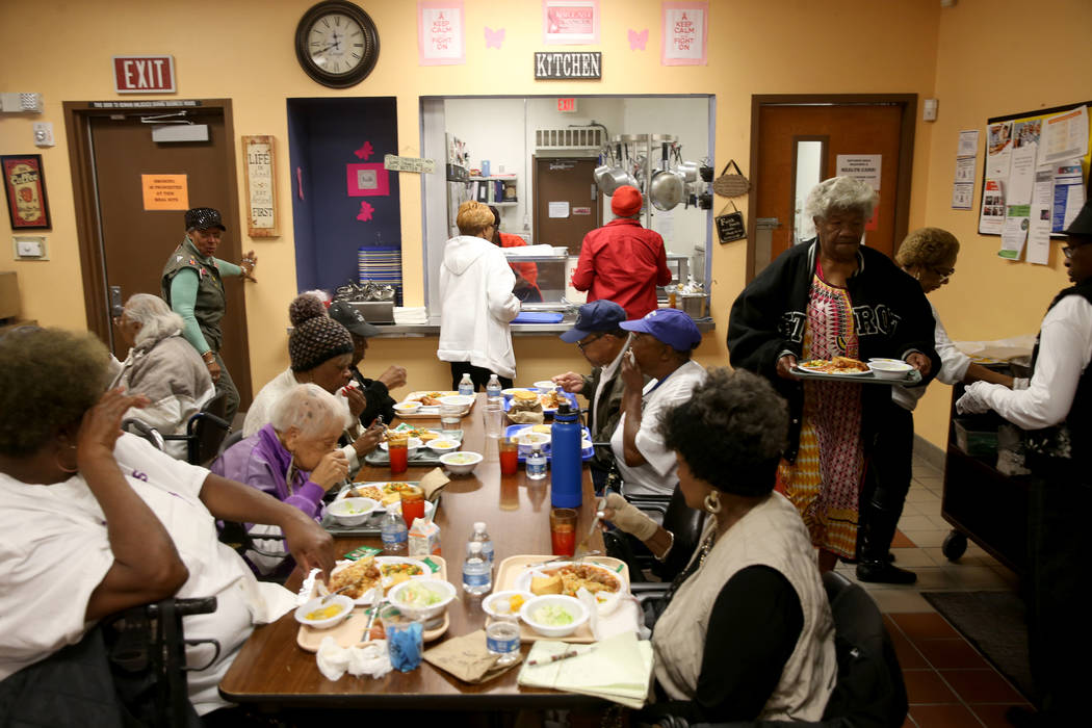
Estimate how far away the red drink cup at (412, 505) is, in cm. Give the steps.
Endpoints: (409, 487), (411, 526)
Actual size ≈ 11.5 cm
Size in pixels = sqrt((411 - 409)^2 + (526 - 487)^2) = 39 px
Focal length ≈ 770 px
Distance from the camera = focal length * actual size / size in pixels = 770 * 11.5 / 39 = 227.1 cm
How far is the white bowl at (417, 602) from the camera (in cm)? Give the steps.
Endpoints: (387, 596), (456, 596)
Actual size ≈ 16.2 cm
Size in pixels = 456 - 387 = 69 px
Distance from the camera = focal length * actual size / size in pixels = 770 * 16.2 / 69 = 180.8 cm
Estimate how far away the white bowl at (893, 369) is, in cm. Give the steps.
Endpoints: (869, 369), (919, 371)
Actual size ≈ 16.5 cm
Size in pixels = sqrt((919 - 869)^2 + (371 - 369)^2) = 50 px
Distance from the camera = focal length * actual size / size in pixels = 770 * 16.5 / 50 = 254.1 cm
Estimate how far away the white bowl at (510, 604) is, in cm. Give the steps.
Endpoints: (483, 600), (528, 600)
Actual size ≈ 10.6 cm
Size in pixels = 528 - 483 = 45 px
Distance from the camera = focal length * actual size / size in pixels = 770 * 10.6 / 45 = 181.4 cm
